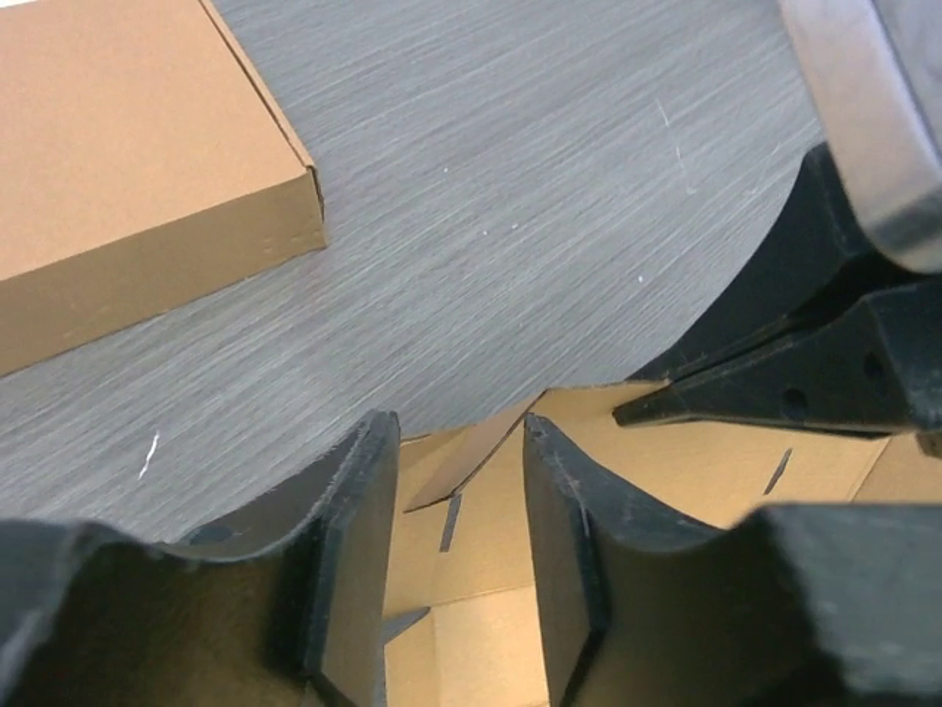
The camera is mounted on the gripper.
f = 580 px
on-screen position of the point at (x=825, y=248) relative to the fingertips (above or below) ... Above
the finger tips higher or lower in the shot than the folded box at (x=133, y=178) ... Lower
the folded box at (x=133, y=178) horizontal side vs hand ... Left
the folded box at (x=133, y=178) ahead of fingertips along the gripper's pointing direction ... 0.17 m
